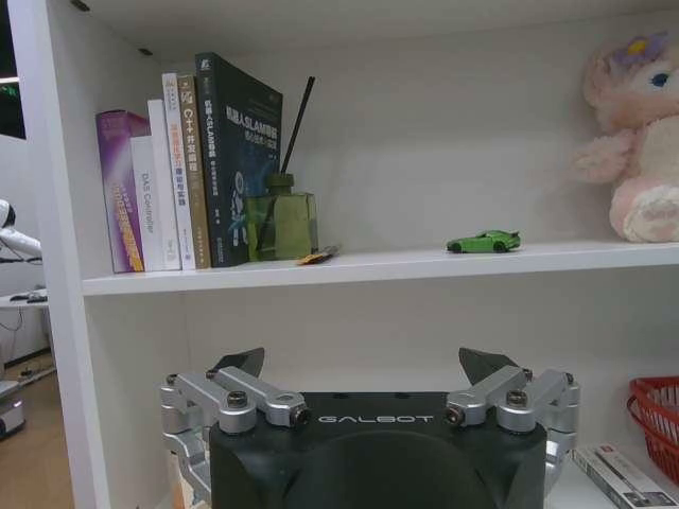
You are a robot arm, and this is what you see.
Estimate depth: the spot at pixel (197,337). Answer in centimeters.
approximately 72.7 centimeters
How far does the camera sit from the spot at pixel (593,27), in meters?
approximately 0.618 meters
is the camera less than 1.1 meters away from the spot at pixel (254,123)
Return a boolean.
true
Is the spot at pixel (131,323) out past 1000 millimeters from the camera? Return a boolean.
false
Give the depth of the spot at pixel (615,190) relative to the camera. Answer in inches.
approximately 20.4 inches
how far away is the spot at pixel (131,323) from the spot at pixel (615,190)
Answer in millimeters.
approximately 659 millimeters
